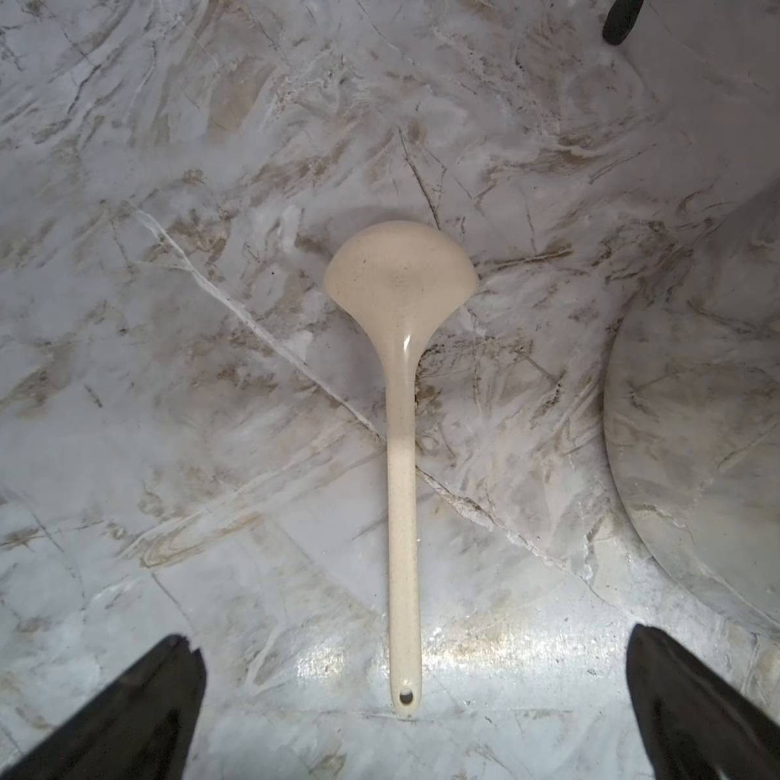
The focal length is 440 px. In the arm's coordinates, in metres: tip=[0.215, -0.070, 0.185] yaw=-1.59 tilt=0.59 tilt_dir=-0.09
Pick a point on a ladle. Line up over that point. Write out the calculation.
Ladle: pixel (399, 439)
Where the gripper would land: (402, 534)
Offset right in the image ≈ -0.002 m
Offset up in the image ≈ 0.050 m
Image right, in the arm's axes = (cos(yaw), sin(yaw)) = (cos(-1.59), sin(-1.59)) = (-0.019, -1.000)
Image up, in the arm's axes = (-sin(yaw), cos(yaw)) = (1.000, -0.019)
Move = offset right × image right + offset up × image up = -0.002 × (-0.019, -1.000) + 0.050 × (1.000, -0.019) = (0.050, 0.001) m
Goal = tip + move = (0.215, -0.070) + (0.050, 0.001) = (0.265, -0.069) m
Length of the move = √(0.050² + 0.001²) = 0.050 m
Lined up before moving (within 0.02 m)? 0.050 ≥ 0.02, so no
